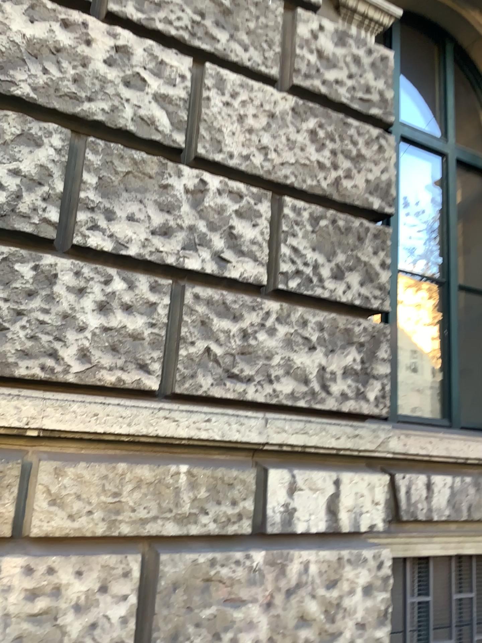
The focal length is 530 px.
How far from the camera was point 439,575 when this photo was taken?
10.3ft

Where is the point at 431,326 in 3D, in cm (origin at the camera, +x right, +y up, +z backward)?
(132, -8, -367)

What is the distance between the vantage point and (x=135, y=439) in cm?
199

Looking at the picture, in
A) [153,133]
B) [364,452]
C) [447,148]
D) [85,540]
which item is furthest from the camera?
[447,148]

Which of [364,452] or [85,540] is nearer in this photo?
[85,540]

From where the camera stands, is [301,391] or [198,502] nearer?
[198,502]

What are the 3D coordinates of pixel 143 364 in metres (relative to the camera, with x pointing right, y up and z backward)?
(-0.37, -0.19, -2.01)

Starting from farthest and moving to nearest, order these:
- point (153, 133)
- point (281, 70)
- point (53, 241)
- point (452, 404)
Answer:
point (452, 404)
point (281, 70)
point (153, 133)
point (53, 241)

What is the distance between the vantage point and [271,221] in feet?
7.87

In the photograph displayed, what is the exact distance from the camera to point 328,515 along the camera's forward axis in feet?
7.45

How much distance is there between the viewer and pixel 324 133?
261 cm

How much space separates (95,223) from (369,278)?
133cm

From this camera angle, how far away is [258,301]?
7.60 ft

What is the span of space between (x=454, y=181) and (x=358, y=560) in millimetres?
2801

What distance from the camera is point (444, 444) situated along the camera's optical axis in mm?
2947

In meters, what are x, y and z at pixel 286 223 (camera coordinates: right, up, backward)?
(0.21, 0.41, -2.43)

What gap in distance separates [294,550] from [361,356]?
0.90m

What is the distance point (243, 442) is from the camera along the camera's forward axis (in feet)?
7.03

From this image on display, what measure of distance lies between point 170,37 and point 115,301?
120cm

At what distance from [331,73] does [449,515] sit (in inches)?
97.4

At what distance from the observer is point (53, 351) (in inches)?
73.2

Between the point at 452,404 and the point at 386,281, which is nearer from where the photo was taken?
the point at 386,281

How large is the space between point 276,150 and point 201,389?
1165mm
